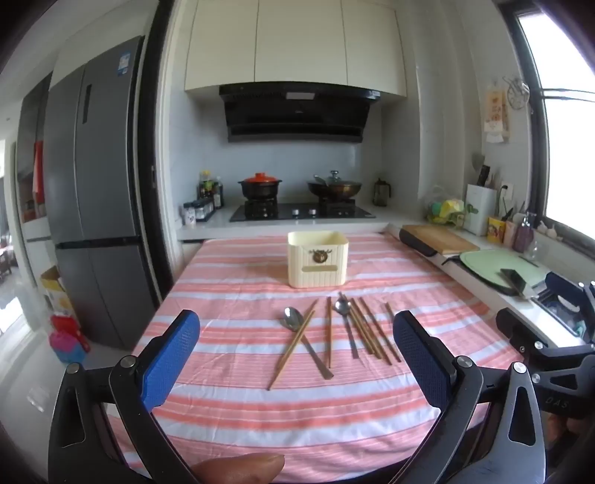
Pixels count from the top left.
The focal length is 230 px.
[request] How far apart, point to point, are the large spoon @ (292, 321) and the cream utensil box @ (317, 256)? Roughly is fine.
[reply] Approx. 19 centimetres.
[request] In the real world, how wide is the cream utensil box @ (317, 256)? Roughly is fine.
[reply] Approx. 16 centimetres.
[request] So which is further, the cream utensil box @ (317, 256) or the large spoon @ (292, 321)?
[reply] The cream utensil box.
